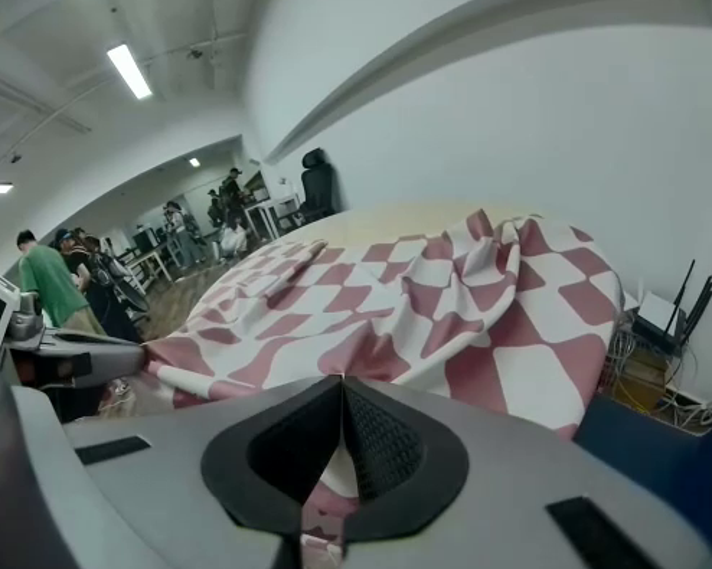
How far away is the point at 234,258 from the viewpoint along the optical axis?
362.1 cm

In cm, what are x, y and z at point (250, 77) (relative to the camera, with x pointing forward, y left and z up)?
(199.6, 140.2, 276.7)

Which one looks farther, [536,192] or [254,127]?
[254,127]

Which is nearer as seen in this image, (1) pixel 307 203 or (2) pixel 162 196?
(1) pixel 307 203

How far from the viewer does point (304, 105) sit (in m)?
1.476

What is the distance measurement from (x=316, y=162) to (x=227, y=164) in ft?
13.586

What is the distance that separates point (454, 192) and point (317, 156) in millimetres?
1489

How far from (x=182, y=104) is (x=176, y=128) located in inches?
17.49

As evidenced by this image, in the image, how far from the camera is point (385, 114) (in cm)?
112.7

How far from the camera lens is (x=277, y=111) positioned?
1927 millimetres

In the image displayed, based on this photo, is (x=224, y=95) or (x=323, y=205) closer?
(x=323, y=205)

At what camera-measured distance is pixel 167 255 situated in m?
4.384

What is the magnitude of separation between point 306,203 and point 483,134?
1.721m

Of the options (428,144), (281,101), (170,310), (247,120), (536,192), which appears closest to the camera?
(536,192)

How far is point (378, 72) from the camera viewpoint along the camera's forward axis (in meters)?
0.957

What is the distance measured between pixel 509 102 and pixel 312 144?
1.946m

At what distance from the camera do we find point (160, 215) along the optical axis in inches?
157.84

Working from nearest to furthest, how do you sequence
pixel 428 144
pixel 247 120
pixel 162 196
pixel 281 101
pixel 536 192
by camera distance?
pixel 536 192 → pixel 428 144 → pixel 281 101 → pixel 247 120 → pixel 162 196

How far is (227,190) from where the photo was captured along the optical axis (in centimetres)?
372.4

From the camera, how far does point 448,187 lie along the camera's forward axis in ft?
3.570

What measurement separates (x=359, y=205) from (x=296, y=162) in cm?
138.9

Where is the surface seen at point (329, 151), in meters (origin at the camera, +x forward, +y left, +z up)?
(1.850, 0.249, 1.265)

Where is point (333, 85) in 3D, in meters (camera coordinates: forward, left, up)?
(1.103, 0.136, 1.305)
